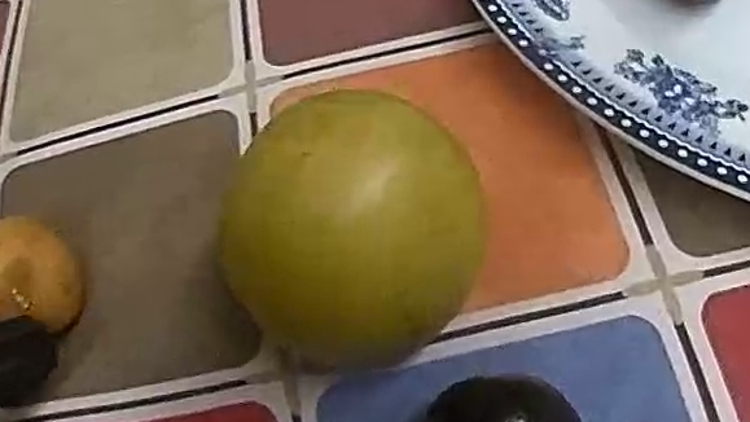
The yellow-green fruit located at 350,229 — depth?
12.4 centimeters

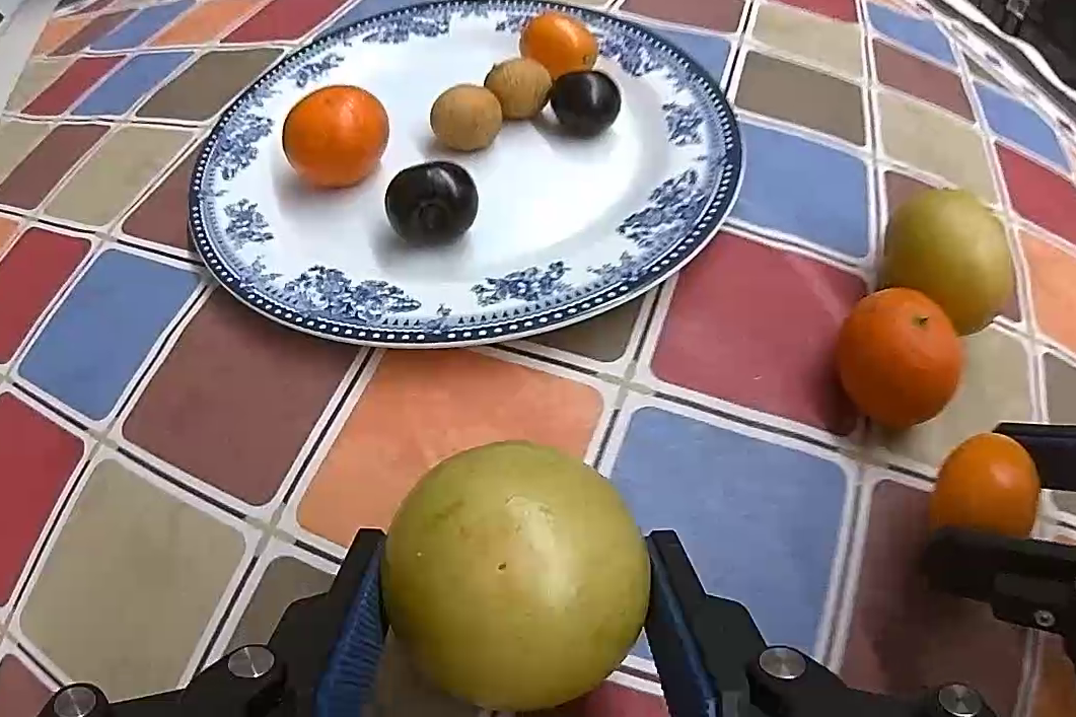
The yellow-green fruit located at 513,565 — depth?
8.8 centimeters

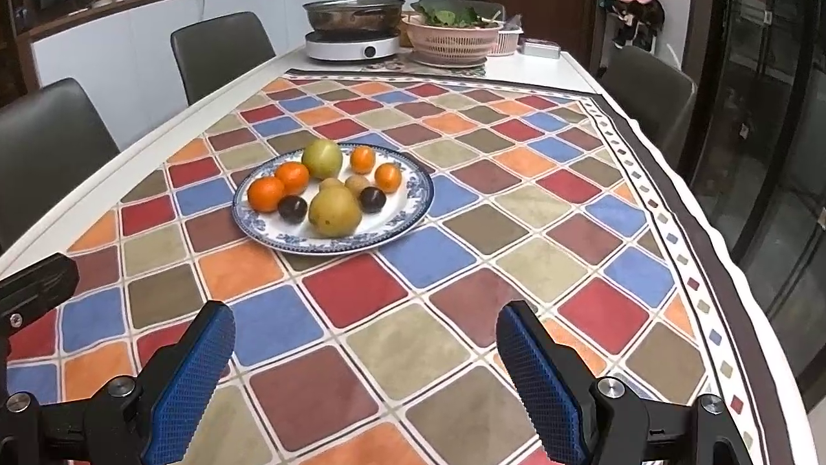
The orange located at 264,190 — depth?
40.1 centimeters

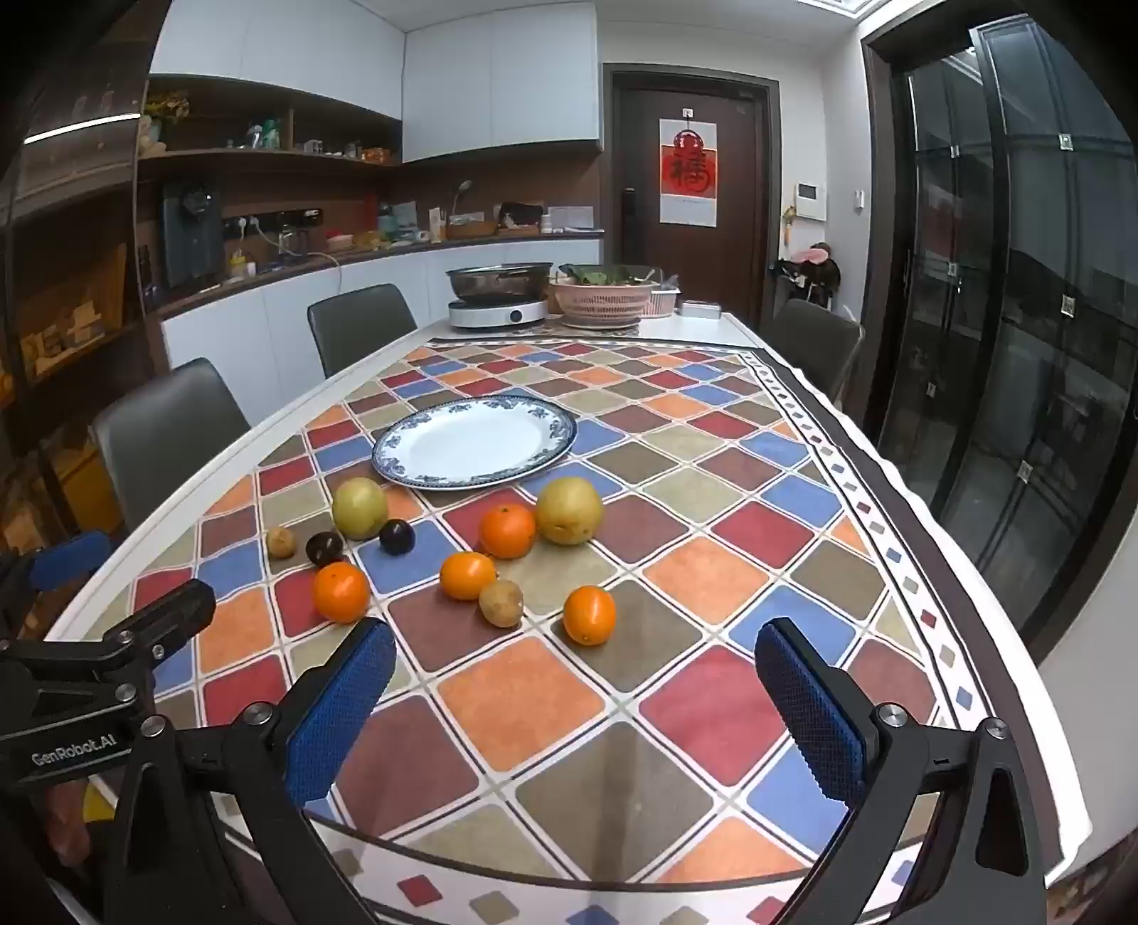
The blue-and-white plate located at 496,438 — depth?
46.7 centimeters

